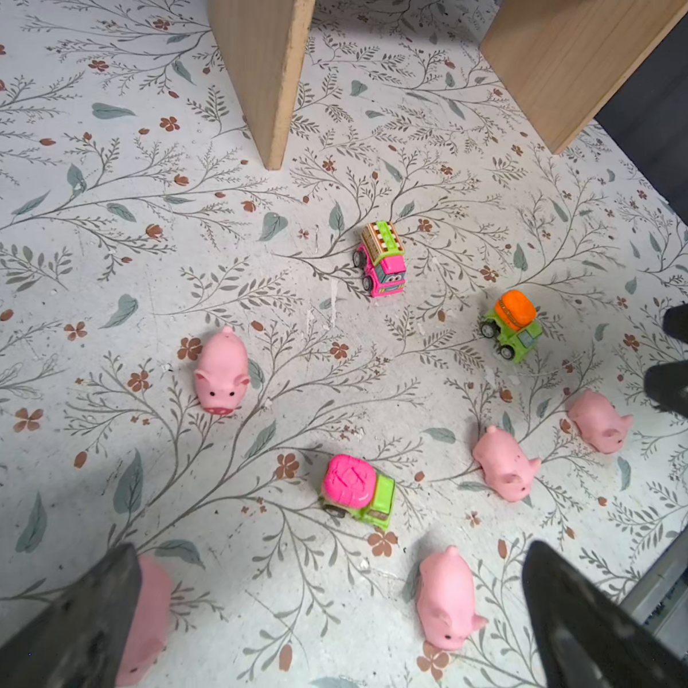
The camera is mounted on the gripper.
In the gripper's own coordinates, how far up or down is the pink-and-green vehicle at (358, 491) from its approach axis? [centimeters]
down: 7.8 centimeters
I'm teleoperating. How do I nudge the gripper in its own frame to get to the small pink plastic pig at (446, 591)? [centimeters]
right: 6.7 centimeters, down: 12.5 centimeters, forward: 7.3 centimeters
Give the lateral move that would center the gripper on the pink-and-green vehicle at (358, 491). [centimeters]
right: 1.7 centimeters
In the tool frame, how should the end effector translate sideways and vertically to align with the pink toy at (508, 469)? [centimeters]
right: 12.2 centimeters, down: 10.0 centimeters
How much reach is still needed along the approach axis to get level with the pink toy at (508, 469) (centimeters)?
about 13.5 centimeters
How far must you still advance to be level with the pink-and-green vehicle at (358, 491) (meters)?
about 0.097 meters
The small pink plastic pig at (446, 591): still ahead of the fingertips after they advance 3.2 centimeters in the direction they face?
yes
